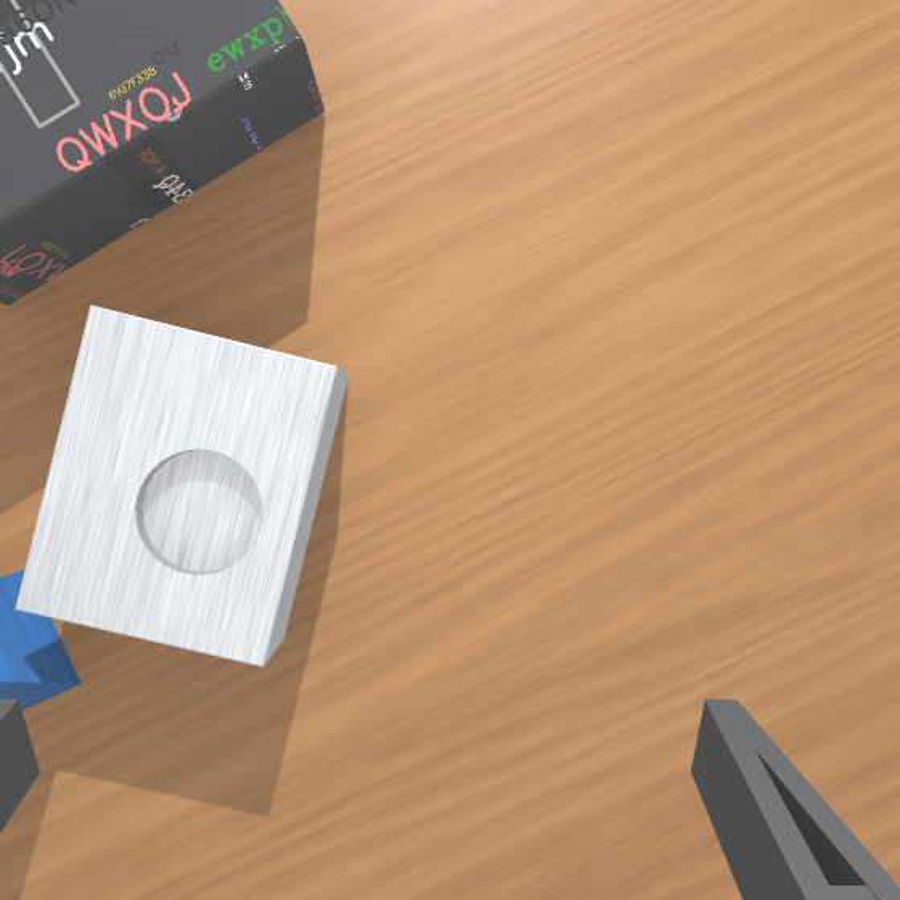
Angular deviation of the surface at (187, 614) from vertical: 90°
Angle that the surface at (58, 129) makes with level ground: 0°
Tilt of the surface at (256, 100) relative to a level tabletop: 90°
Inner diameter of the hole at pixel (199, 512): 3 centimetres
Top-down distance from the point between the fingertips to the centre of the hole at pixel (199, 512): 5 centimetres
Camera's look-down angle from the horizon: 88°
